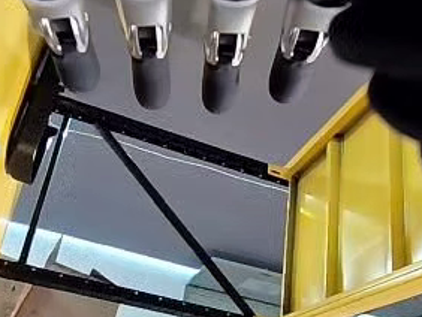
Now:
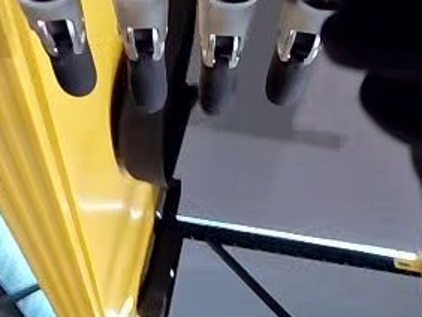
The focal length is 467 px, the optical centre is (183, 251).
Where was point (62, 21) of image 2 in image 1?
on the gripper
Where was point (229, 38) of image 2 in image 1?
on the gripper
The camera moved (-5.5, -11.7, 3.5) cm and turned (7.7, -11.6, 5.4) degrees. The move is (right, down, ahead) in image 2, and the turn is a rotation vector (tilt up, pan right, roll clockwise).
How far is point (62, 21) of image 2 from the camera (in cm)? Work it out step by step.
Match in image 1: it moves with the camera, so can't triangulate
Depth ≈ 10.9 cm
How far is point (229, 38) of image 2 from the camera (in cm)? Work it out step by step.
Match in image 1: it moves with the camera, so can't triangulate
Depth ≈ 13.5 cm
